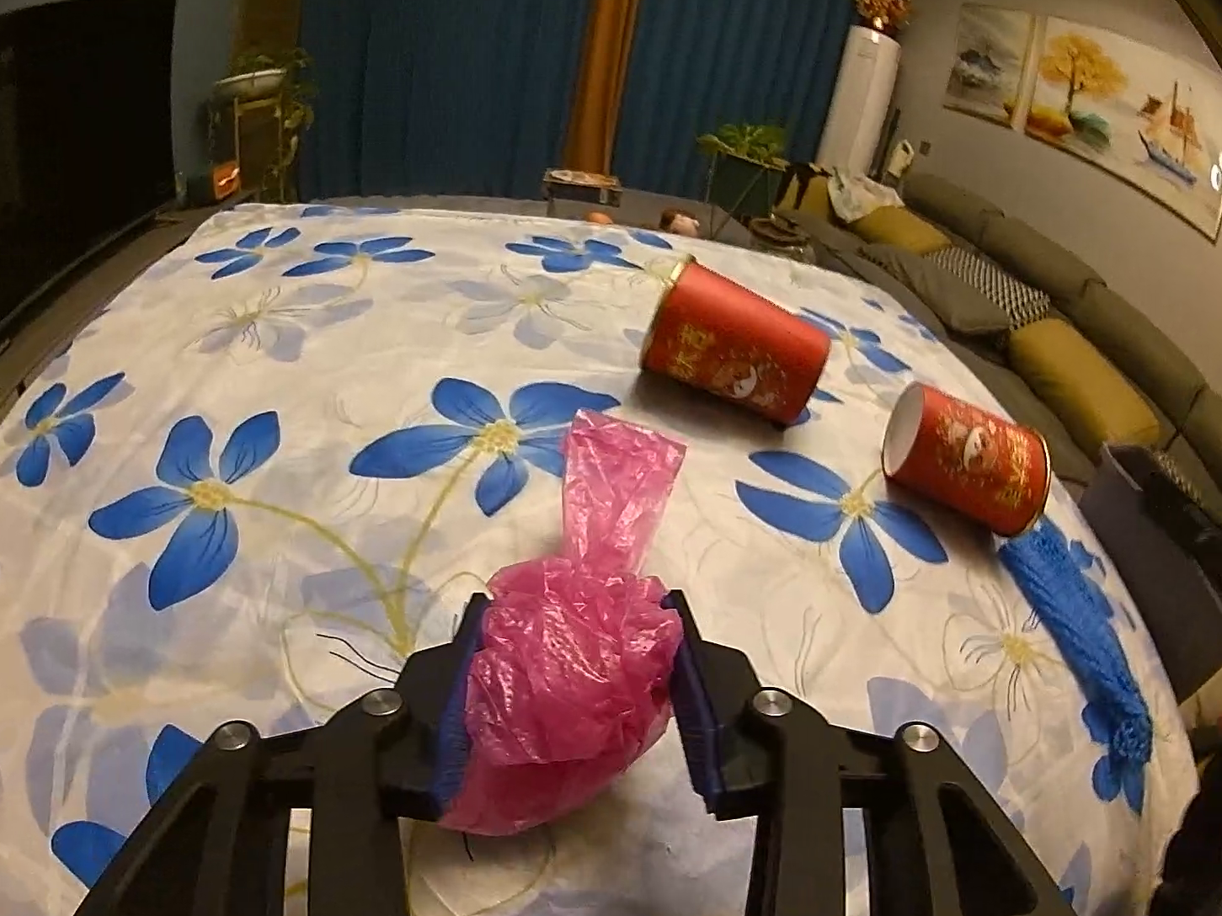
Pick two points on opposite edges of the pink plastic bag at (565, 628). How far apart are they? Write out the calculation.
Actual span ~ 4.0 cm
Endpoints: (484, 615), (677, 647)
Span in the image = sqrt((677 - 484)**2 + (647 - 615)**2) = 196 px
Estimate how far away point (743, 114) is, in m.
2.449
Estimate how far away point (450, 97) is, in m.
2.285
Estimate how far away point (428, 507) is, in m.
0.181
